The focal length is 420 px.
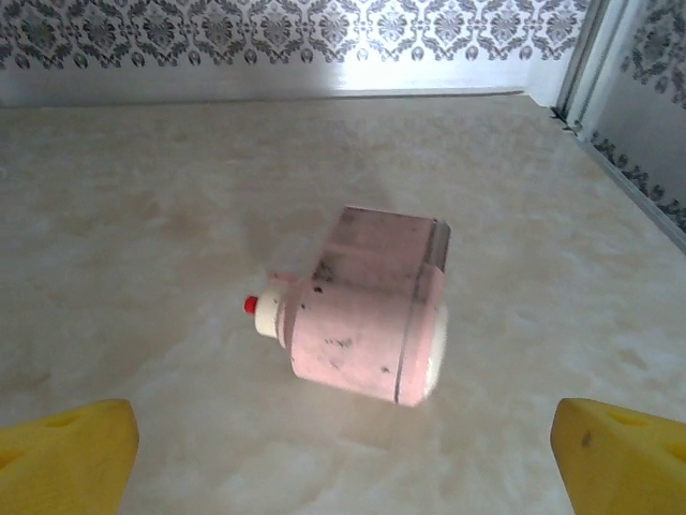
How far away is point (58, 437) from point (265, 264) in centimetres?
19.9

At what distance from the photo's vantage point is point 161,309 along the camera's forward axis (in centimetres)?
24.1

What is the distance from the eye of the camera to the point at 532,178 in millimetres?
345

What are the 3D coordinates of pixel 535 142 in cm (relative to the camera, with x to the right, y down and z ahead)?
(18.0, -11.2, 39.3)

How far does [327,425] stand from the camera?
190mm

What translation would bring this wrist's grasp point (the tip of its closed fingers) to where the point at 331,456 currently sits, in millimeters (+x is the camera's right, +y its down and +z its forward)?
(-6, 48, 87)

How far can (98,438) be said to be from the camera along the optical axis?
80 millimetres

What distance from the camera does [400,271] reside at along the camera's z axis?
7.19 inches

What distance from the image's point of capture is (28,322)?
0.23m

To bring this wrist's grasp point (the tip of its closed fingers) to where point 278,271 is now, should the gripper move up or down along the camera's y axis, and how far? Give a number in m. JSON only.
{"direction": "up", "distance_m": 0.029}

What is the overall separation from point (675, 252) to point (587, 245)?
0.185ft

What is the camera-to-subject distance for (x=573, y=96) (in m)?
0.47

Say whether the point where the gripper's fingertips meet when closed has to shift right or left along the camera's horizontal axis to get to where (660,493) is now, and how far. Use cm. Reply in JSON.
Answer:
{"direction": "right", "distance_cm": 4.8}

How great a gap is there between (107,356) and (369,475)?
145 mm

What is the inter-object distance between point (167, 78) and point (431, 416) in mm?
442

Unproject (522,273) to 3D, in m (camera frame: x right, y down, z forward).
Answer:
(0.112, 0.007, 0.264)

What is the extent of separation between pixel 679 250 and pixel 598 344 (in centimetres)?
11.8

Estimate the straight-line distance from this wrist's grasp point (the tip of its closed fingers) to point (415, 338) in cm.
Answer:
7.6

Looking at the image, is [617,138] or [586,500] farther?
[617,138]

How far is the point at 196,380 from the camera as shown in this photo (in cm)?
20.8

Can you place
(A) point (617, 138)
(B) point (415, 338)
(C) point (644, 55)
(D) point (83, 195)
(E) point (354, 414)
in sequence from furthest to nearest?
(A) point (617, 138), (C) point (644, 55), (D) point (83, 195), (E) point (354, 414), (B) point (415, 338)

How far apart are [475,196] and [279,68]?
268mm

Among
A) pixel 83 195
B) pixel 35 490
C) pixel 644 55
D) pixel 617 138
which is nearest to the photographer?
pixel 35 490

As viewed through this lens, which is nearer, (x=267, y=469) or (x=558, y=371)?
(x=267, y=469)

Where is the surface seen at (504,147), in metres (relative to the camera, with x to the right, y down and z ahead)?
(0.147, -0.105, 0.384)

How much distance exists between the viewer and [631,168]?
0.42 meters

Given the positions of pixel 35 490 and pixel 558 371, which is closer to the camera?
pixel 35 490
